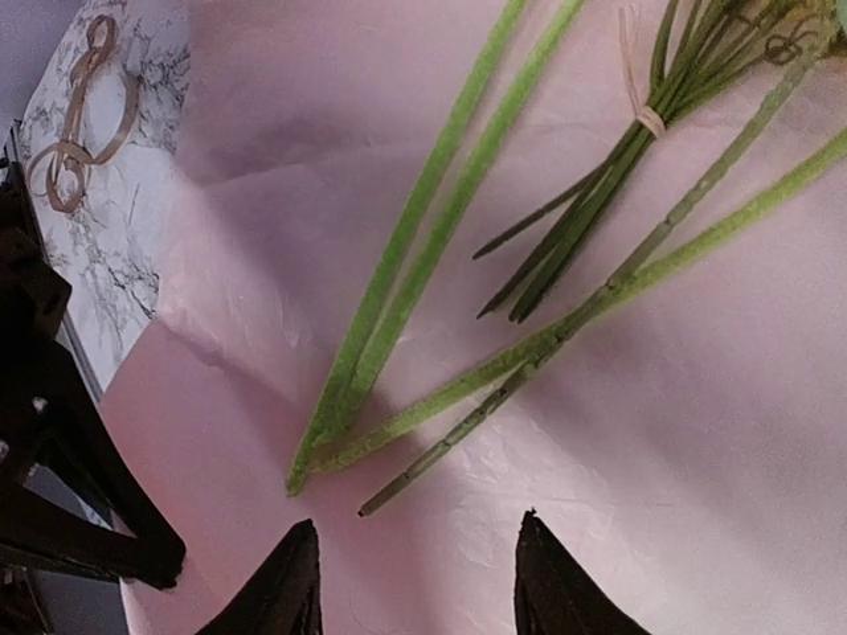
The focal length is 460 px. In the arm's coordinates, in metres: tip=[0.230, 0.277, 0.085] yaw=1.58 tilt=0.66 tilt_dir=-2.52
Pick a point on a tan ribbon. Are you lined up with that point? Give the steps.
Tan ribbon: at (72, 158)
Going straight down, the gripper lands at: (495, 468)
Offset right in the picture ≈ -0.368 m
Offset up in the picture ≈ 0.214 m
Picture right, in the arm's axes = (cos(yaw), sin(yaw)) = (cos(1.58), sin(1.58)) = (-0.009, 1.000)
Picture up, in the arm's axes = (-sin(yaw), cos(yaw)) = (-1.000, -0.009)
Move = offset right · picture right + offset up · picture up = -0.368 · (-0.009, 1.000) + 0.214 · (-1.000, -0.009) = (-0.211, -0.370) m
Goal = tip + move = (0.230, 0.277) + (-0.211, -0.370) = (0.019, -0.093) m
Distance to move = √((-0.211)² + (-0.370)²) = 0.426 m
Lined up (within 0.02 m)? 0.426 ≥ 0.02, so no
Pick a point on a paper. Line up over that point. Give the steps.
Paper: at (678, 443)
Going straight down, the gripper lands at: (495, 468)
Offset right in the picture ≈ 0.066 m
Offset up in the picture ≈ 0.009 m
Picture right, in the arm's axes = (cos(yaw), sin(yaw)) = (cos(1.58), sin(1.58)) = (-0.009, 1.000)
Picture up, in the arm's axes = (-sin(yaw), cos(yaw)) = (-1.000, -0.009)
Move = offset right · picture right + offset up · picture up = 0.066 · (-0.009, 1.000) + 0.009 · (-1.000, -0.009) = (-0.010, 0.066) m
Goal = tip + move = (0.230, 0.277) + (-0.010, 0.066) = (0.220, 0.343) m
Distance to move = √((-0.010)² + 0.066²) = 0.067 m
Lined up before moving (within 0.02 m)? 0.067 ≥ 0.02, so no
